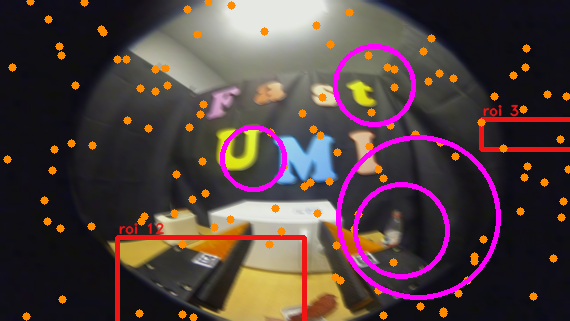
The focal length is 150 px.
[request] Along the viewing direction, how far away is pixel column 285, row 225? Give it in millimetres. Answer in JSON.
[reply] {"value_mm": 347}
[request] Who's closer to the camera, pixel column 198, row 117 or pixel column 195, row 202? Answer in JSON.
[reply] {"value": "pixel column 195, row 202"}
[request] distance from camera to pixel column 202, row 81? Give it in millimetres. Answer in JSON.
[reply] {"value_mm": 1643}
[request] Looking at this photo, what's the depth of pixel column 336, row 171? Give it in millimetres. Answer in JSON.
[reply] {"value_mm": 774}
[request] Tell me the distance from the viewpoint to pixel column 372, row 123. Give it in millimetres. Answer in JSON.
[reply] {"value_mm": 807}
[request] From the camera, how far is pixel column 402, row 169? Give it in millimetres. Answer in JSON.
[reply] {"value_mm": 695}
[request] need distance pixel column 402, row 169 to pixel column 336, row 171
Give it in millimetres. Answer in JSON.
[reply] {"value_mm": 439}
